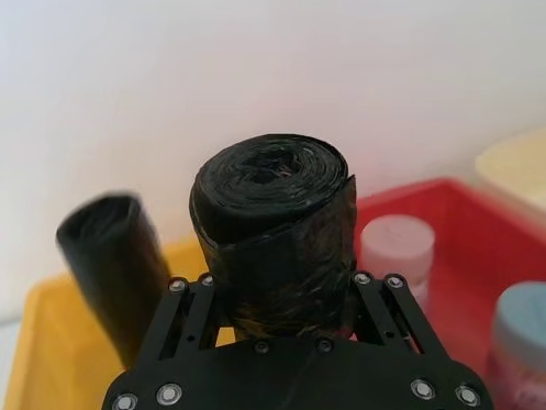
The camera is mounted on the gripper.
**How far into the scene is the spot at (24, 403), counting from the camera? Answer in a sentence.**
I'd say 0.258 m.

**If I'm looking through this camera, how far away is the spot at (281, 297)? Tell me briefly.**
Looks like 0.136 m.

**Verify: the spot at (441, 33) has smaller depth from the camera than the garbage bag @ (271, 191).**
No.

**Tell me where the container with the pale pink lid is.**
in the red bin

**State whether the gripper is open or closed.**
The gripper is closed around a black roll.

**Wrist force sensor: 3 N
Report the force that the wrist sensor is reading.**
3 N

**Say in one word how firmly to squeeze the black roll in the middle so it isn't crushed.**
Gently

